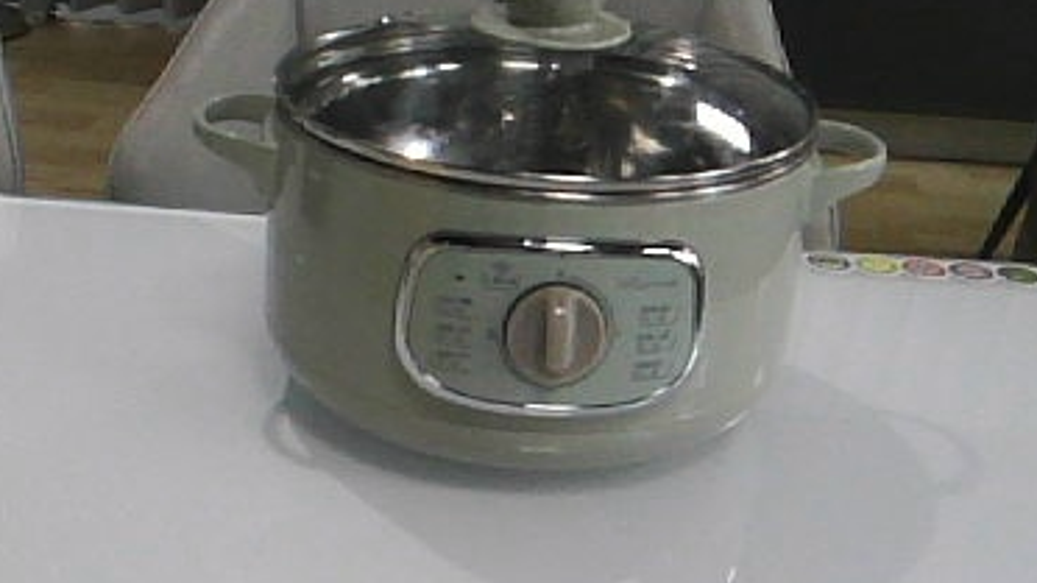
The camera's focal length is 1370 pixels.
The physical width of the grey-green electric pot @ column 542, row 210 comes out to 24.7 cm.
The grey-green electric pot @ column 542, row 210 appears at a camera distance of 50.7 cm.
